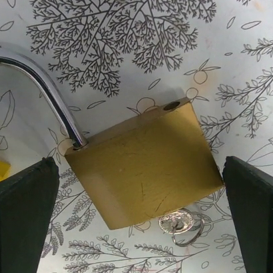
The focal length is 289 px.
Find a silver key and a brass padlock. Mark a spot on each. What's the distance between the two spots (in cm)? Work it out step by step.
Silver key: at (180, 222), depth ≈ 17.3 cm
Brass padlock: at (143, 161), depth ≈ 13.8 cm
Gap in the image plane ≈ 4.6 cm
Depth gap = 17.3 - 13.8 = 3.5 cm
Straight-line distance = sqrt(gap in the image plane^2 + depth gap^2) = sqrt(4.6^2 + 3.5^2) = 5.8 cm
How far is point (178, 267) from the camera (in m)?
0.186
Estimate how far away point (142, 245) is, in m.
0.178
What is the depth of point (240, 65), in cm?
14.1
